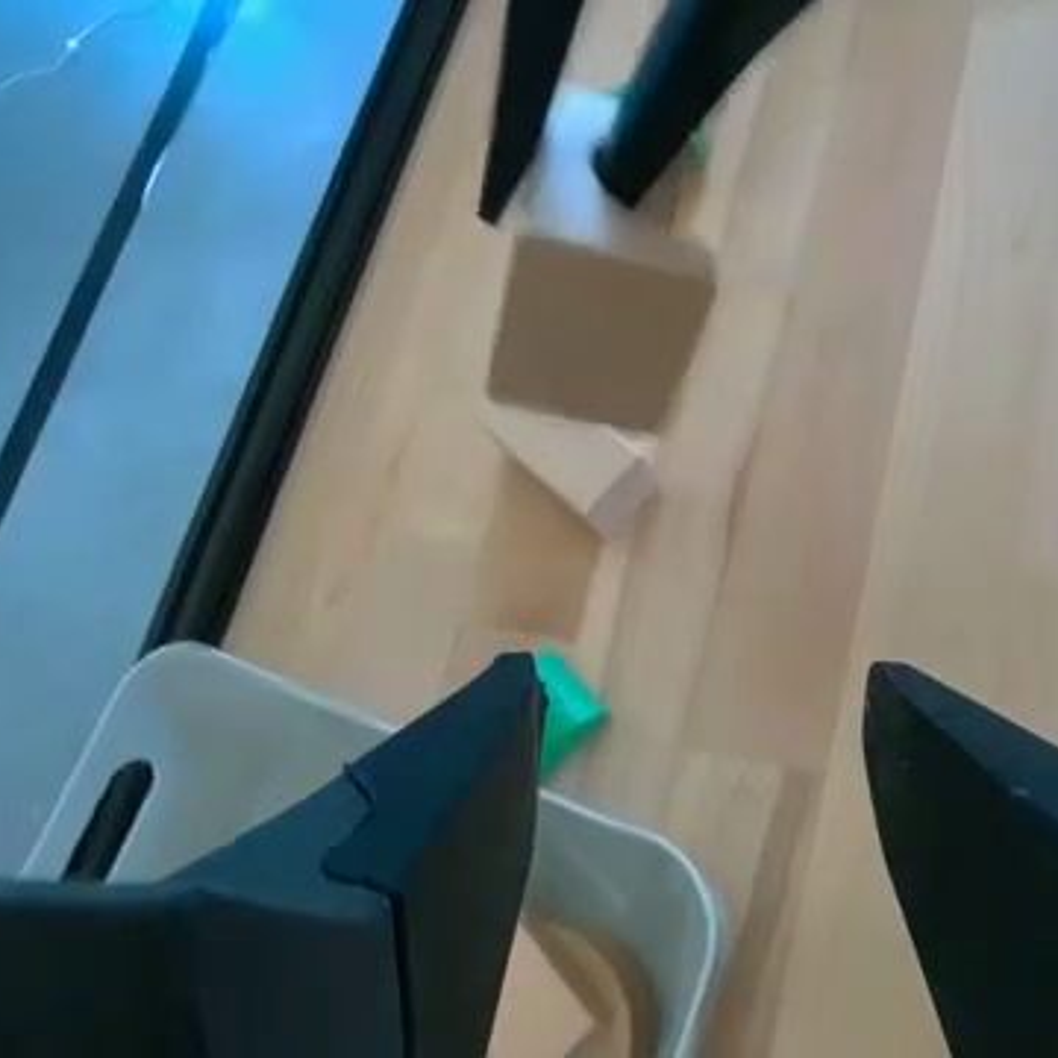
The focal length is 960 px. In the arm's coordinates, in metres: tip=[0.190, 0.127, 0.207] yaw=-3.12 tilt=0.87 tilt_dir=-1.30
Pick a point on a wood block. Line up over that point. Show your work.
Wood block: pixel (606, 298)
Spot straight below the gripper: (854, 909)
Gap right in the image ≈ -0.013 m
Gap up in the image ≈ 0.064 m
Image right, in the arm's axes = (cos(yaw), sin(yaw)) = (cos(-3.12), sin(-3.12)) = (-1.000, -0.022)
Image up, in the arm's axes = (-sin(yaw), cos(yaw)) = (0.022, -1.000)
Move = gap right · image right + gap up · image up = -0.013 · (-1.000, -0.022) + 0.064 · (0.022, -1.000) = (0.014, -0.064) m
Target = tip + move = (0.190, 0.127) + (0.014, -0.064) = (0.204, 0.063) m
Distance to move = √(0.014² + (-0.064)²) = 0.066 m
Lined up already (within 0.02 m)? 0.066 ≥ 0.02, so no
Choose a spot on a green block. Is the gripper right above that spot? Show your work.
Green block: pixel (574, 706)
Spot straight below the gripper: (854, 909)
Gap right in the image ≈ -0.084 m
Gap up in the image ≈ 0.066 m
Image right, in the arm's axes = (cos(yaw), sin(yaw)) = (cos(-3.12), sin(-3.12)) = (-1.000, -0.022)
Image up, in the arm's axes = (-sin(yaw), cos(yaw)) = (0.022, -1.000)
Move = gap right · image right + gap up · image up = -0.084 · (-1.000, -0.022) + 0.066 · (0.022, -1.000) = (0.085, -0.064) m
Target = tip + move = (0.190, 0.127) + (0.085, -0.064) = (0.275, 0.063) m
Distance to move = √(0.085² + (-0.064)²) = 0.106 m
Lined up (within 0.02 m)? 0.106 ≥ 0.02, so no
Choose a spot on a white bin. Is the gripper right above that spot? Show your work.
White bin: pixel (242, 739)
Spot straight below the gripper: (854, 909)
Gap right in the image ≈ -0.201 m
Gap up in the image ≈ 0.058 m
Image right, in the arm's axes = (cos(yaw), sin(yaw)) = (cos(-3.12), sin(-3.12)) = (-1.000, -0.022)
Image up, in the arm's axes = (-sin(yaw), cos(yaw)) = (0.022, -1.000)
Move = gap right · image right + gap up · image up = -0.201 · (-1.000, -0.022) + 0.058 · (0.022, -1.000) = (0.202, -0.054) m
Target = tip + move = (0.190, 0.127) + (0.202, -0.054) = (0.392, 0.073) m
Distance to move = √(0.202² + (-0.054)²) = 0.209 m
Lined up (within 0.02 m)? 0.209 ≥ 0.02, so no
